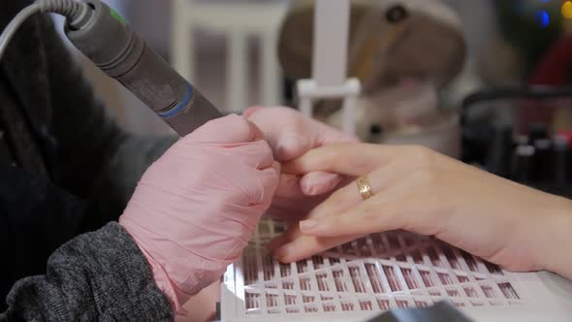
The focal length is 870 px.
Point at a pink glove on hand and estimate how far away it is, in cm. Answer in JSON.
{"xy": [201, 205], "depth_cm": 54.5}
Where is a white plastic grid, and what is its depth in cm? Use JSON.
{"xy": [370, 277], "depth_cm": 55.3}
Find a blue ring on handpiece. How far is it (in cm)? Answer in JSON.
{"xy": [179, 106], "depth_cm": 55.8}
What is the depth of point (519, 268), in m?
0.559
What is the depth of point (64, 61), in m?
0.781
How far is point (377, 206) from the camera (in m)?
0.567
